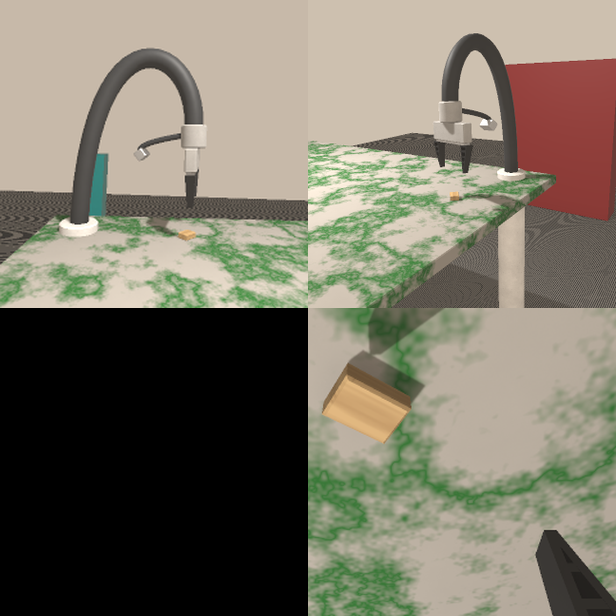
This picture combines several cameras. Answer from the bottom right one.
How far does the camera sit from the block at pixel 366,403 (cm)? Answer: The block at pixel 366,403 sits about 19.0 centimetres away.
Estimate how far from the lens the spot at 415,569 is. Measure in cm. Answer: Its depth is about 30.3 centimetres.
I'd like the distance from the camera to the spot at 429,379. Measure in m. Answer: Maybe 0.203 metres.
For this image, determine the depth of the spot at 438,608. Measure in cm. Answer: Roughly 34.3 centimetres from the viewpoint.
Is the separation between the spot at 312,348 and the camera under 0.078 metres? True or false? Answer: false
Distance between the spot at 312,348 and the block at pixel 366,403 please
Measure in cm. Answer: Around 3.4 centimetres.
